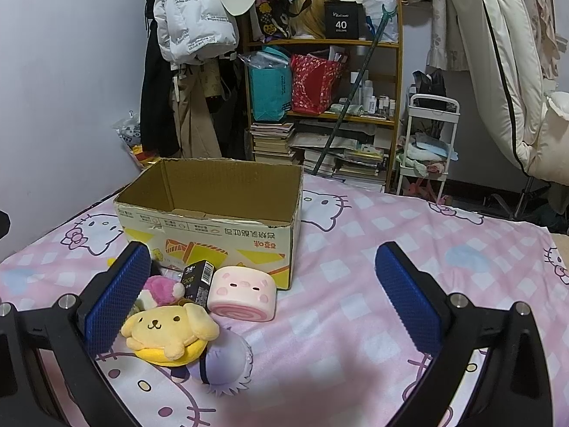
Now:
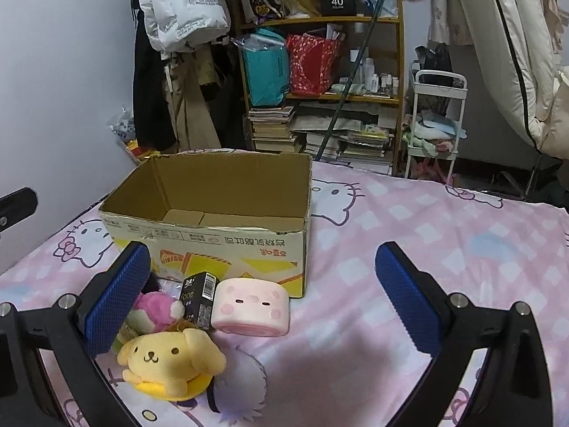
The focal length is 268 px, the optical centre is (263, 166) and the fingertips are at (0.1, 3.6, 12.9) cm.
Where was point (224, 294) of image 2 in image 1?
[220, 279]
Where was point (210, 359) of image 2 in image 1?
[207, 326]
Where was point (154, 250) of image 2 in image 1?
[160, 241]
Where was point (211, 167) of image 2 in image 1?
[214, 172]
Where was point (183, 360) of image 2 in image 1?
[183, 326]
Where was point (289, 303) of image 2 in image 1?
[276, 293]
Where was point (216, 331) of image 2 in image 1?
[211, 313]
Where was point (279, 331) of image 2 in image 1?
[266, 315]
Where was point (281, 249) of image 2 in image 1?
[271, 241]
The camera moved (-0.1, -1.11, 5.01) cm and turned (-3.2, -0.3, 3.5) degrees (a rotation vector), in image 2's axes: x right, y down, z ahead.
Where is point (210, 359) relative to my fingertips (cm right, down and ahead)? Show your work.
In image 1: (207, 326)
Lens distortion: too large to triangulate
Depth by eye ≈ 15.6 cm
Right of the camera ≈ -3.8 cm
Down from the camera ≈ 14.1 cm
From the fingertips = (right, down, depth) - fingertips = (-3.8, 14.1, 15.6) - (0.1, 3.6, 12.9) = (-3.9, 10.5, 2.7) cm
If I closed now, would that point be between the fingertips? no
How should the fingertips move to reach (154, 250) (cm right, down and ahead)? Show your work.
In image 1: (160, 241)
Lens distortion: too large to triangulate
Depth by eye ≈ 28.5 cm
Right of the camera ≈ -12.7 cm
Down from the camera ≈ 9.9 cm
From the fingertips = (right, down, depth) - fingertips = (-12.7, 9.9, 28.5) - (0.1, 3.6, 12.9) = (-12.8, 6.3, 15.6) cm
If I closed now, would that point be between the fingertips? no
